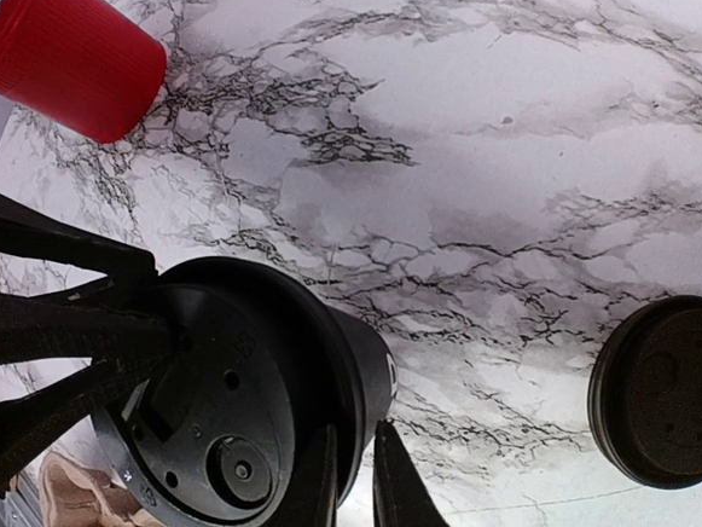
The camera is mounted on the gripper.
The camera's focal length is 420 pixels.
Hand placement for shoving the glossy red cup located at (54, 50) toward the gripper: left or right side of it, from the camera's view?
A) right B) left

B)

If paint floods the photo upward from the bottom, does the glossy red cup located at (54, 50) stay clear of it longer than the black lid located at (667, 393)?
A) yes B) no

A)

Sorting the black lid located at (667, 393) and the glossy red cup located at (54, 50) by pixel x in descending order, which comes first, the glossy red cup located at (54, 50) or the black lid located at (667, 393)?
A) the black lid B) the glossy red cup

A)

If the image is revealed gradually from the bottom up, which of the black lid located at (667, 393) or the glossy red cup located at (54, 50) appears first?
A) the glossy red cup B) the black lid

B)

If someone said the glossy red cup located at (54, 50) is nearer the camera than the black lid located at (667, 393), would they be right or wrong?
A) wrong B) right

A)

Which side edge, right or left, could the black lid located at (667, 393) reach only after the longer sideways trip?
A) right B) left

B)

